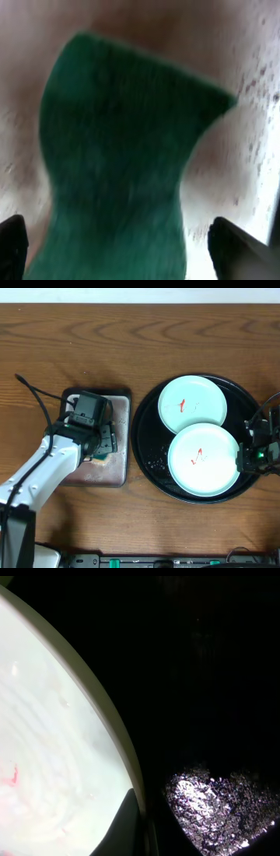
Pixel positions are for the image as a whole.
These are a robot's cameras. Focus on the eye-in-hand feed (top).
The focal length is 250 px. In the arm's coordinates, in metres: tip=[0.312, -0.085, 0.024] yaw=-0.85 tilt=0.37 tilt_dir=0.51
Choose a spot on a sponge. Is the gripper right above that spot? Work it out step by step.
Sponge: at (117, 156)
Going straight down, the gripper lands at: (114, 222)
Error right in the picture ≈ 0.001 m
Error up in the picture ≈ 0.027 m
Picture right, in the arm's axes = (cos(yaw), sin(yaw)) = (cos(-0.85), sin(-0.85)) = (0.660, -0.751)
Picture up, in the arm's axes = (-sin(yaw), cos(yaw)) = (0.751, 0.660)
Move = error right * picture right + error up * picture up = 0.001 * (0.660, -0.751) + 0.027 * (0.751, 0.660) = (0.021, 0.017) m
Goal = tip + move = (0.312, -0.085) + (0.021, 0.017) = (0.333, -0.068) m
Distance to move = sqrt(0.021^2 + 0.017^2) = 0.027 m
Lined up (within 0.02 m)? 0.027 >= 0.02, so no
